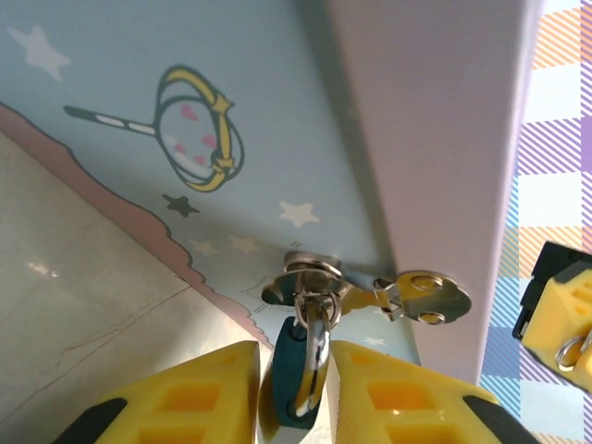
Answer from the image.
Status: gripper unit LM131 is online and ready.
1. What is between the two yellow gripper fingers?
A dark green and metal piece
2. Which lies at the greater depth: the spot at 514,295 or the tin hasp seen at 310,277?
That's the spot at 514,295.
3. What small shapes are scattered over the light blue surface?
Stars
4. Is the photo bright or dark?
The photo is fairly bright, with some glare on the shiny surfaces.
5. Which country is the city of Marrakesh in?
Marrakesh is in Morocco.
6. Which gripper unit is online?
The gripper unit that is online is LM131.
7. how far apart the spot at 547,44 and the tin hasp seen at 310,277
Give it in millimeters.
roughly 745mm
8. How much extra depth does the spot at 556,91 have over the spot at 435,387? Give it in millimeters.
About 529mm.
